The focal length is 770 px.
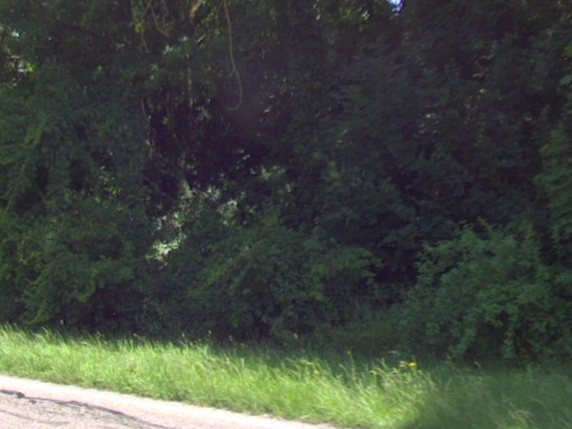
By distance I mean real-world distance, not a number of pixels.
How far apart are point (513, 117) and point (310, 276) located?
3.89m

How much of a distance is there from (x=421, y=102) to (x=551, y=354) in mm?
4788

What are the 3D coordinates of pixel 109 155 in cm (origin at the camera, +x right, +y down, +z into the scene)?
(-335, -108, 1430)

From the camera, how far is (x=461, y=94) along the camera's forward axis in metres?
12.4

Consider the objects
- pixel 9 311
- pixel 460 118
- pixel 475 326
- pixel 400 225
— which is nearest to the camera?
pixel 475 326

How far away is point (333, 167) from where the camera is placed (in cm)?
1440

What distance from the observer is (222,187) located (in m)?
18.4

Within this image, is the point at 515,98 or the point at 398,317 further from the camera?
the point at 515,98

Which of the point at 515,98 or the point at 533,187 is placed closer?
the point at 533,187

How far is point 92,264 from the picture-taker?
1309 cm

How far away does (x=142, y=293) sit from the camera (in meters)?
13.5

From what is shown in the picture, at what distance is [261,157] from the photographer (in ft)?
59.6

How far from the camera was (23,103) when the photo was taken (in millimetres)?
16025

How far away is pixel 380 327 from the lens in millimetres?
10567

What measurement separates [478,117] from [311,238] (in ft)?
10.0

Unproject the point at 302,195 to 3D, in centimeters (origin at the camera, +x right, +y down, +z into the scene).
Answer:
(28, -34, 1467)

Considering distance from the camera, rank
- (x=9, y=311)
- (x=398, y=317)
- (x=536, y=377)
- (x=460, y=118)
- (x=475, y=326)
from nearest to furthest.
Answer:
(x=536, y=377) → (x=475, y=326) → (x=398, y=317) → (x=460, y=118) → (x=9, y=311)

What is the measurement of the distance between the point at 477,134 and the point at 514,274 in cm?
286

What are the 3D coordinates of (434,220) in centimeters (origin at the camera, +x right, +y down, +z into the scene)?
(229, 9, 1237)

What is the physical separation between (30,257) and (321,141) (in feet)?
17.8

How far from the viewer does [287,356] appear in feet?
35.2

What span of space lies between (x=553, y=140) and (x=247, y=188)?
21.1ft
